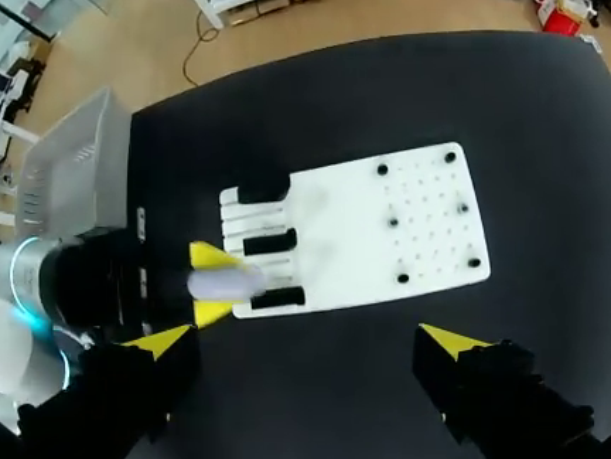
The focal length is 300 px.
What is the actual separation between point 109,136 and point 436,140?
46.3 cm

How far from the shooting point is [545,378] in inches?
9.42

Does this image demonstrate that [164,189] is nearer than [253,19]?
Yes

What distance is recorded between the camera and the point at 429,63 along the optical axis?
324 millimetres

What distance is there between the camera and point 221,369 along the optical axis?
34.1cm

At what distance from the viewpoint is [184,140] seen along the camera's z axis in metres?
0.401

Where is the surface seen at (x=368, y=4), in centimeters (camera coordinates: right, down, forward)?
(31.3, -115.7, 120.0)

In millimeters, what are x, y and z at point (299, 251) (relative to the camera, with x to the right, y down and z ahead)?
(-7, 24, 330)

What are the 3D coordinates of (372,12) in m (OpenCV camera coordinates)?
(0.328, -1.095, 1.190)

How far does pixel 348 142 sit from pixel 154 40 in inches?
79.40

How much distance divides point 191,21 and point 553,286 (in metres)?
2.132

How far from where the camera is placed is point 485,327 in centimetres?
27.3

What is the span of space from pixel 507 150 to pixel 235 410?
0.467m

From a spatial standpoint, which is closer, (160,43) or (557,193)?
(557,193)

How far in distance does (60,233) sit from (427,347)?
668 millimetres

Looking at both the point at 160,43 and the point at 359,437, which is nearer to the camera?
the point at 359,437

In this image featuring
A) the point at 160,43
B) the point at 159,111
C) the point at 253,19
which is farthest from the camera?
the point at 160,43

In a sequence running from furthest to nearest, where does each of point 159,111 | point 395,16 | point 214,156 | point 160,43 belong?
point 160,43 → point 395,16 → point 159,111 → point 214,156

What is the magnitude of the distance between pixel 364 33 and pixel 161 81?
115.4 centimetres

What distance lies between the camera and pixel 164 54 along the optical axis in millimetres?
1496

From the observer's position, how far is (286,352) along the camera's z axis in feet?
1.066

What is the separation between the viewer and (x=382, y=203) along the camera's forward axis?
31.5 cm

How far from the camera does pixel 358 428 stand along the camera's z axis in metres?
0.292
